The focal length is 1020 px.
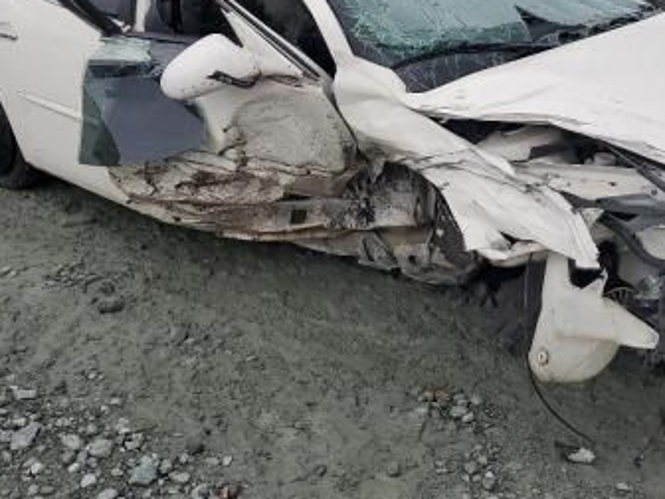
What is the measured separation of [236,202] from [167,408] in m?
0.76

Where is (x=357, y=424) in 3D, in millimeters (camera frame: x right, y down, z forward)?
(79, 536, 3209)

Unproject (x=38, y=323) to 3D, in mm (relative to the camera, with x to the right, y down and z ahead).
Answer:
(-1060, 263, 3861)

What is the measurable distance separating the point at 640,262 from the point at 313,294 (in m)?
1.44

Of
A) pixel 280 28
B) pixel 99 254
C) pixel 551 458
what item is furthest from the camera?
pixel 99 254

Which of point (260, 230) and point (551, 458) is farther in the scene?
point (260, 230)

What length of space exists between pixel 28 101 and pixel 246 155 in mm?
1393

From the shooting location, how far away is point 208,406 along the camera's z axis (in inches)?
131

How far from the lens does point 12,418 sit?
10.9 feet

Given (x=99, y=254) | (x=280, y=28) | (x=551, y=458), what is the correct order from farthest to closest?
(x=99, y=254) > (x=280, y=28) > (x=551, y=458)

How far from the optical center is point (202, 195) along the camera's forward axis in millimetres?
3736

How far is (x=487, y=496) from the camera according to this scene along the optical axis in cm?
289

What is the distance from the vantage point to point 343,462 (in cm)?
305

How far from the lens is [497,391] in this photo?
3328 millimetres

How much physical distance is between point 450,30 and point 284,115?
64 cm

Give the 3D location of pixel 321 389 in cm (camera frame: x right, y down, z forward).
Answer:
(-3, 45, 339)

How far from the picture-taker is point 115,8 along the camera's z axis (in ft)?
13.2

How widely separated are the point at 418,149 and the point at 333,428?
89 centimetres

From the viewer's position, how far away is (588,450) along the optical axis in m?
3.03

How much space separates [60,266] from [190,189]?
83 cm

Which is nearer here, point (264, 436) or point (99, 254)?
point (264, 436)

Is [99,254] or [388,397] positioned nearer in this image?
[388,397]

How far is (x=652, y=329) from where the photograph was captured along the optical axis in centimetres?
274
